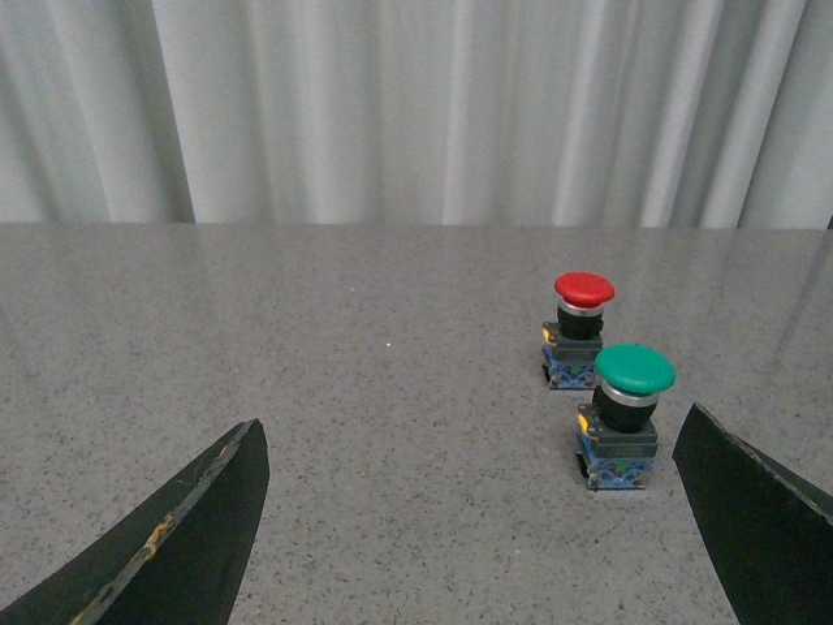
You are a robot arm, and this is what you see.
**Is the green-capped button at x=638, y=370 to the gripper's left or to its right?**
right

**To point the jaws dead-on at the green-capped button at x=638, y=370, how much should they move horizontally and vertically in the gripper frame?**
right: 4.0 in, down: 3.2 in

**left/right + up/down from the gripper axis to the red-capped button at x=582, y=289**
right: 3.9 in, down: 3.2 in

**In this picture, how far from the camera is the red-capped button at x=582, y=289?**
13.3 in

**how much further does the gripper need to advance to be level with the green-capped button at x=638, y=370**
5.3 in

